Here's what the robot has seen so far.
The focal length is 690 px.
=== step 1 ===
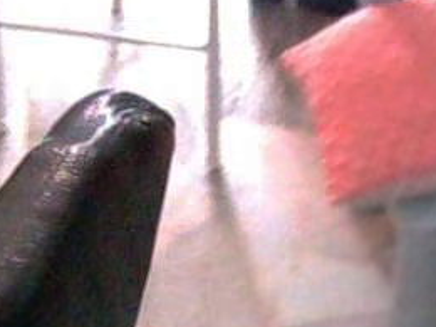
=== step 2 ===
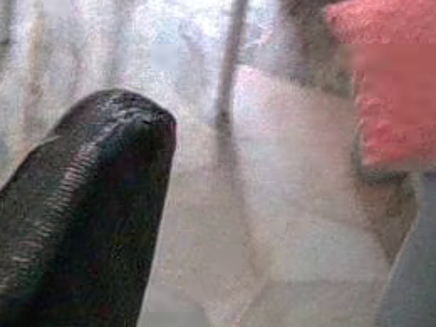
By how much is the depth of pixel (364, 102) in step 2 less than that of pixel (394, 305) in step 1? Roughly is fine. 0.17m
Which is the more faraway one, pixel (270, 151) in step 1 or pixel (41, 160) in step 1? pixel (270, 151) in step 1
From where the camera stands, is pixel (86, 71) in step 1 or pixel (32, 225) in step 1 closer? pixel (32, 225) in step 1
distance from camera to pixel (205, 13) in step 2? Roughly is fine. 1.21m
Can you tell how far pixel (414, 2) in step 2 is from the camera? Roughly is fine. 0.64m
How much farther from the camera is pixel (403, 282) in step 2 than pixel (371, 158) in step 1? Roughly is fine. 0.16m
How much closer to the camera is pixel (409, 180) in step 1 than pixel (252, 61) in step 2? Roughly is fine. 0.55m
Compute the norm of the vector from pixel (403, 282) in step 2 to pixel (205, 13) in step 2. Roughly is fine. 0.64m
